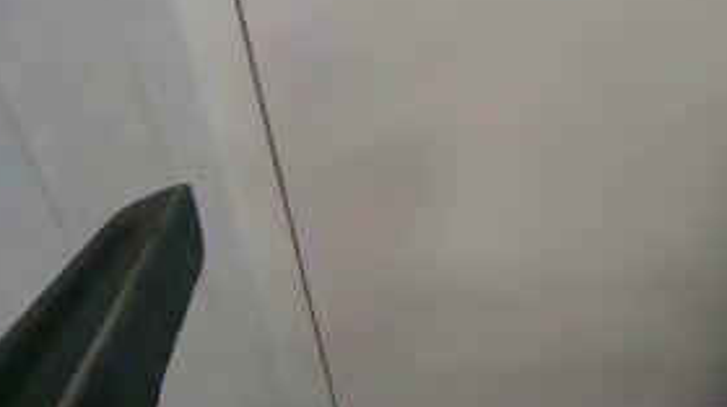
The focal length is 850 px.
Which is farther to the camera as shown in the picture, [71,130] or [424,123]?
[424,123]

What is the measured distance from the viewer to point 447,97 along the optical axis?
0.516 meters

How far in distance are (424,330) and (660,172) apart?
21.1 cm

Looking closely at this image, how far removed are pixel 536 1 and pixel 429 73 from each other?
0.075 meters

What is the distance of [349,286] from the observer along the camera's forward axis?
608mm

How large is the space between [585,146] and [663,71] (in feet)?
0.222

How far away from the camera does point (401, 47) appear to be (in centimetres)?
49.6

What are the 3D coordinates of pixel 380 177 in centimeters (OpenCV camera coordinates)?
(1.3, -1.7, 55.2)

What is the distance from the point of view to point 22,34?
28.9 cm

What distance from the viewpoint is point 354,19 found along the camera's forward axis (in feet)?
1.597

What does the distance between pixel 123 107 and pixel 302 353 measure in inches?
12.74

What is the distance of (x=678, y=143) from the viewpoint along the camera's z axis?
53.3 centimetres

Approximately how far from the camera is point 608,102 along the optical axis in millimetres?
516

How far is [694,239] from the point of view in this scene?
0.583 metres

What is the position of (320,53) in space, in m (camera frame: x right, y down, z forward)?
(-0.023, -0.087, 0.499)

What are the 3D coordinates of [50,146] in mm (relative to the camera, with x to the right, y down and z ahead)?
(-105, -19, 301)

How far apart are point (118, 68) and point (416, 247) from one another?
0.273 meters

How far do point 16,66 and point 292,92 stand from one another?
0.243m

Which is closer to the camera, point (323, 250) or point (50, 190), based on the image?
point (50, 190)

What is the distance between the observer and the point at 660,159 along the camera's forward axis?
54.2cm
